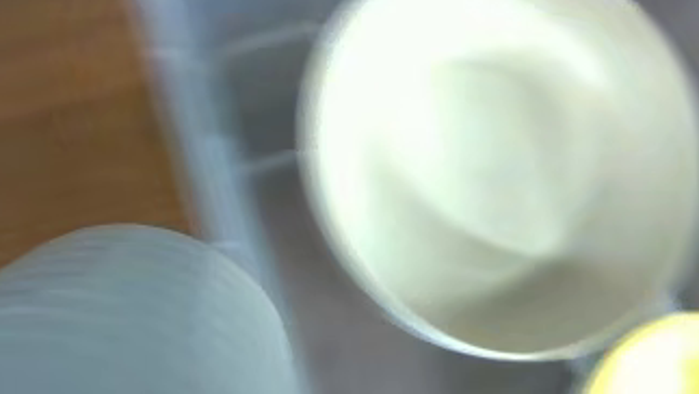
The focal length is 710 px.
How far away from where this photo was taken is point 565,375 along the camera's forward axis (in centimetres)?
39.4

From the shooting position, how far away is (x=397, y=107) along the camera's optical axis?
38.1cm

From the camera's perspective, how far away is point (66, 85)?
0.42 meters

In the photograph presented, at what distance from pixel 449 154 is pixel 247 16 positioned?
0.14 meters

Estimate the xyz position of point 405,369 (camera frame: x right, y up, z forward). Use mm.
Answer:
(32, -97, 391)

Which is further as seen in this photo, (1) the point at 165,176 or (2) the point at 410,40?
(1) the point at 165,176

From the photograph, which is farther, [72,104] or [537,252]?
[72,104]

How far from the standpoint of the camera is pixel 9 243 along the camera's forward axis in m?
0.40

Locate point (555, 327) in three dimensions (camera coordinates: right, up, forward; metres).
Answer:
(0.102, -0.065, 0.347)

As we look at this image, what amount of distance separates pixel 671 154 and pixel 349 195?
0.556 ft

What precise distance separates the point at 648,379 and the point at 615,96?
0.15 meters

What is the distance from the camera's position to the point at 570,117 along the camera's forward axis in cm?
39.8

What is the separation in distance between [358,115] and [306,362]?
0.14 m

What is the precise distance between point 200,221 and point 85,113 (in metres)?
0.10

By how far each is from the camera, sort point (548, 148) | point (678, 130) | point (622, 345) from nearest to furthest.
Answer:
point (622, 345)
point (678, 130)
point (548, 148)

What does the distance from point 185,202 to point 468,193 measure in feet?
0.53

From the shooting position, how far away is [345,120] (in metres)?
0.36

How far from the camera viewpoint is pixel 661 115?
375 millimetres

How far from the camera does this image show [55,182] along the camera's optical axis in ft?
1.33

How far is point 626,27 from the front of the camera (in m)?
0.37

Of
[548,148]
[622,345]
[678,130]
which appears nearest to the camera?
[622,345]

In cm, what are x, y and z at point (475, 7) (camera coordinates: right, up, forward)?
(6.4, 9.6, 37.1)

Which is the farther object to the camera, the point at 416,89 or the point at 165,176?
the point at 165,176
